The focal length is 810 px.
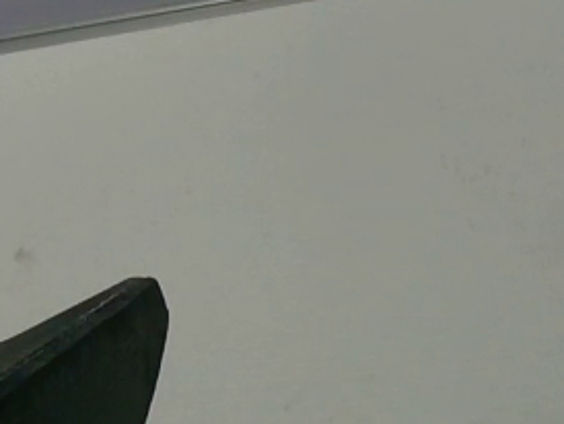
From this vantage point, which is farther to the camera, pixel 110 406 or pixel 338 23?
pixel 338 23

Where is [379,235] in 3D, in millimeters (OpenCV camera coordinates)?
(70, 17, 575)

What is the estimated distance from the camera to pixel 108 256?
0.64m

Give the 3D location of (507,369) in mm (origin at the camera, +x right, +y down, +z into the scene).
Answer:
(138, 97, 487)

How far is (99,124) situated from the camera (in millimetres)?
741

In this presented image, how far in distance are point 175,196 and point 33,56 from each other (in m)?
0.27

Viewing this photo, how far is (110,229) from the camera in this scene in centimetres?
65.9

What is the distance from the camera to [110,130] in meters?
0.73

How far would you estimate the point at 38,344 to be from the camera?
113 millimetres

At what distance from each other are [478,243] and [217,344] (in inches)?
7.49

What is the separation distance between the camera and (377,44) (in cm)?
69.8

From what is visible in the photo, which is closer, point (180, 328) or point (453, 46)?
point (180, 328)

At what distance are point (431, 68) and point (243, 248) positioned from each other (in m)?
0.21

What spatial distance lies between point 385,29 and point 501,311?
30.2cm

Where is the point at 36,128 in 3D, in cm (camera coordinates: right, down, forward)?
(-21.7, -7.6, 76.3)

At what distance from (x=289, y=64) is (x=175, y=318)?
9.92 inches

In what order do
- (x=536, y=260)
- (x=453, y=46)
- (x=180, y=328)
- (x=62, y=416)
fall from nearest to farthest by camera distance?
(x=62, y=416) < (x=536, y=260) < (x=180, y=328) < (x=453, y=46)

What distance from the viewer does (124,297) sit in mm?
137

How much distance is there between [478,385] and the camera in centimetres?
48.7

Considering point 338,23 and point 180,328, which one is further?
point 338,23

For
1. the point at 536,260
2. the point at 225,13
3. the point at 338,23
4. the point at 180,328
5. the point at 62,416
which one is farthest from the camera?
the point at 225,13

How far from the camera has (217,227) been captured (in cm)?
62.7

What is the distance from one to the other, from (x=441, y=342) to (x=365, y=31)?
31.6 cm
